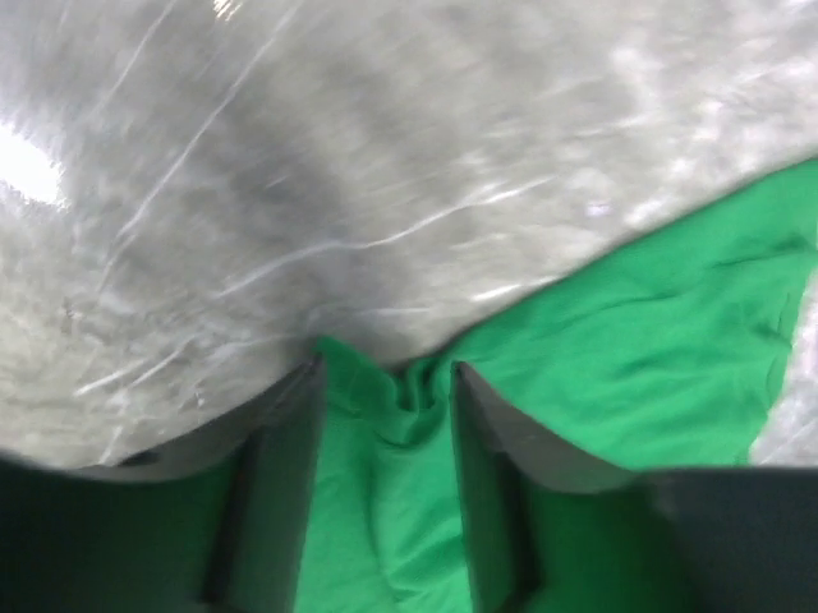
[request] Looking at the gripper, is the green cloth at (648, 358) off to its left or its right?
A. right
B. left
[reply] A
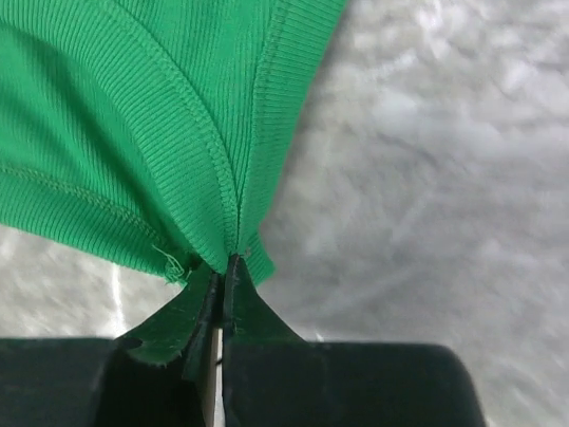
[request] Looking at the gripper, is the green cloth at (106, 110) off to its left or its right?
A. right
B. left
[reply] B
